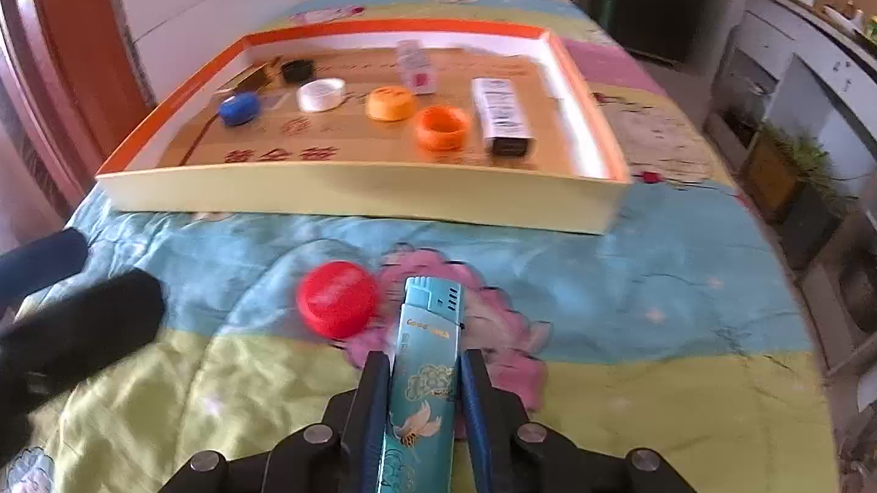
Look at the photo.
First claim: the orange cap located at (442, 125) is not nearer the camera than the red cap located at (336, 296). Second claim: the red cap located at (336, 296) is not nearer the camera than the orange cap located at (442, 125). Which is mistaken, the second claim or the first claim? Return JSON. Answer: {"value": "the second claim"}
Dragging both straight at the camera, does the orange cap located at (442, 125) reach it before the red cap located at (336, 296)? Return JSON. Answer: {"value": "no"}
